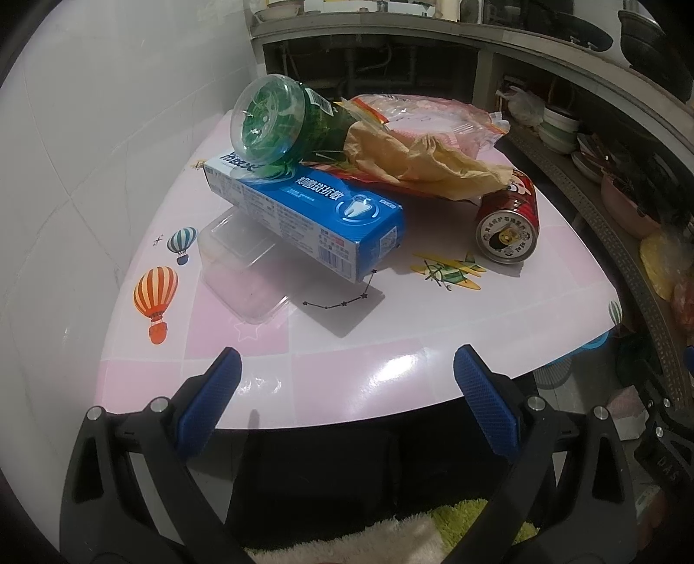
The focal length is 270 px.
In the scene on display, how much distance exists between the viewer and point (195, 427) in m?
0.06

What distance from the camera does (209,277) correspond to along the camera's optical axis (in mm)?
239

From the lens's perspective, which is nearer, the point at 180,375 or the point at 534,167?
the point at 180,375

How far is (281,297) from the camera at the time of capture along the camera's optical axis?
0.22 meters

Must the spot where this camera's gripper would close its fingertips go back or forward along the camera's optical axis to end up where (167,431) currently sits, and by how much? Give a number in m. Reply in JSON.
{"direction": "back", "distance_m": 0.076}

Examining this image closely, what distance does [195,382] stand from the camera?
7.8 cm

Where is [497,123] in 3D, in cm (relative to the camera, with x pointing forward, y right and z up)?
(21.0, 15.2, 15.6)

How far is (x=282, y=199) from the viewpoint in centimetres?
17.3

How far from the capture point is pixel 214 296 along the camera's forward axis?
0.23 m

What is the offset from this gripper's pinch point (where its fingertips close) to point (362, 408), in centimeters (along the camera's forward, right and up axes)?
(3.4, 0.9, -5.5)

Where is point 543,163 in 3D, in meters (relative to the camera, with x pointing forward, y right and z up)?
(0.691, 0.678, 0.394)

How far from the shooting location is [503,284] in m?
0.22

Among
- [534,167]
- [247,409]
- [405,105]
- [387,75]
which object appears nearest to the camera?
[247,409]

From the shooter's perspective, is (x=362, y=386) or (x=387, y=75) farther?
(x=387, y=75)

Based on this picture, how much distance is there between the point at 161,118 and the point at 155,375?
1.414 feet

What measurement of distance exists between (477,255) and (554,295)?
9.4 centimetres

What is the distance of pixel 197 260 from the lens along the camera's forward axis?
0.25m

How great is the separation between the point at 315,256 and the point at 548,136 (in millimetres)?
1032

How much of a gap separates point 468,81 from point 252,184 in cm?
163.0

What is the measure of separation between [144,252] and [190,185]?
0.471 feet

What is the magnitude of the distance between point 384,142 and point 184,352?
24.6cm

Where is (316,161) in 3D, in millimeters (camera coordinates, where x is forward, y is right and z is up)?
(210, -28, 97)

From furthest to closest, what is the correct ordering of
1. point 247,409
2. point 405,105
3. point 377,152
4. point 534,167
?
point 534,167 → point 377,152 → point 405,105 → point 247,409

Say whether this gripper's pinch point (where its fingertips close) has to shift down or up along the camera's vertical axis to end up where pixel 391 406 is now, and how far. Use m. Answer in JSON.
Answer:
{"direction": "down", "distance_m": 0.054}

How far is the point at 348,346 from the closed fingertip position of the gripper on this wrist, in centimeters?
6.6

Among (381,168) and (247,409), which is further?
(381,168)

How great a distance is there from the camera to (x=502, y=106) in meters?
0.85
